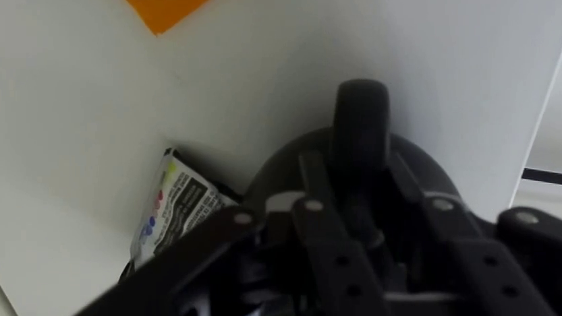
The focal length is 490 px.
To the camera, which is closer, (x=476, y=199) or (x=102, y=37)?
(x=102, y=37)

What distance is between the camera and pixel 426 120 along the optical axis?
9.57 inches

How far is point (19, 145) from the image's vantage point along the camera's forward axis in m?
0.292

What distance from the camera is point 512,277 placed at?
0.096m

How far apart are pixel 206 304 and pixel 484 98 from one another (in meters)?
0.178

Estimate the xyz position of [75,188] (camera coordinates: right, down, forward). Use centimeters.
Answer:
(-13.0, 2.0, 30.9)

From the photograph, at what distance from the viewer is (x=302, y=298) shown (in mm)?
110

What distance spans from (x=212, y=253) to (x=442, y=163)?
18.1 cm

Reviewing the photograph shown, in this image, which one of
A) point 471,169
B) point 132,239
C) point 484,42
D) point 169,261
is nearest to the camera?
point 169,261

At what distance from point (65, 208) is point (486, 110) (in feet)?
0.850

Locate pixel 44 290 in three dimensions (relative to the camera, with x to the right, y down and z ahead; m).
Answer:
(-0.185, 0.104, 0.386)

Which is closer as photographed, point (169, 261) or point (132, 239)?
point (169, 261)

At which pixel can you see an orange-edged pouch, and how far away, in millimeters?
[185,6], 216 millimeters

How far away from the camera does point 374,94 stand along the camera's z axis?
15.6 cm

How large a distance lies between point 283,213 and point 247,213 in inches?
0.60

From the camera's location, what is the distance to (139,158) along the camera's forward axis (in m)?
0.285

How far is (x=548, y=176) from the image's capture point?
580mm

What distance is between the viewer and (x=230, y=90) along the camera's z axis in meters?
0.247
